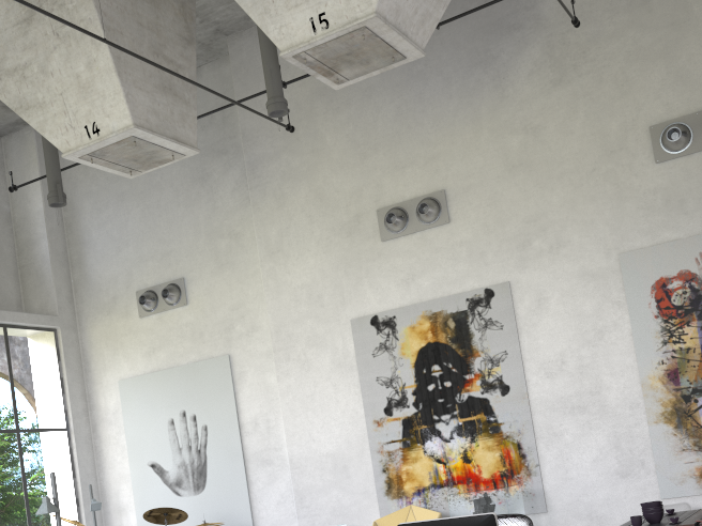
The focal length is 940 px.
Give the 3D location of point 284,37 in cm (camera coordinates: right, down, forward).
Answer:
(-68, -222, 989)

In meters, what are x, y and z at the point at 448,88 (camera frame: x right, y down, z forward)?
(1.30, -2.29, 13.19)

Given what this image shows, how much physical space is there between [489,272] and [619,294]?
1697 mm

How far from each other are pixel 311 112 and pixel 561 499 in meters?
6.55

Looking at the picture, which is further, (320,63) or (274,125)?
(274,125)

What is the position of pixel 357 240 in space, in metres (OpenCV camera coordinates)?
(0.09, -0.31, 13.54)

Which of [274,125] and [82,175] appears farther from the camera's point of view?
[82,175]

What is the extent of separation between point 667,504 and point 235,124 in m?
8.65

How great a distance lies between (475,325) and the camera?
1253cm

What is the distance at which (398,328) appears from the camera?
13038 mm

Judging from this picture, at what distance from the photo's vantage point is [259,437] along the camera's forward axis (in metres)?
14.4

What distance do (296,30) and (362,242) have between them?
4248 mm

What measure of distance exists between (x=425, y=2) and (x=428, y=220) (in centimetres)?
352

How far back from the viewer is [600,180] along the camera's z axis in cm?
1206

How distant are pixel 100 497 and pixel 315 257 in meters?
5.94

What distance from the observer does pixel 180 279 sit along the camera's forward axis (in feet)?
50.8

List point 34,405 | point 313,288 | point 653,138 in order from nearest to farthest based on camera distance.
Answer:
point 653,138 → point 313,288 → point 34,405

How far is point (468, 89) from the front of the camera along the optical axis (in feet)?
42.9

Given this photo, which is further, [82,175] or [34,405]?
[34,405]

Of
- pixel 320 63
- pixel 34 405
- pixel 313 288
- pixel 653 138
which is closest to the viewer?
pixel 320 63

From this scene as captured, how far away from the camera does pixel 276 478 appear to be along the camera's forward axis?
46.5 ft

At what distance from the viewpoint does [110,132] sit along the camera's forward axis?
10809 millimetres

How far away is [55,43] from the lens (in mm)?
10902
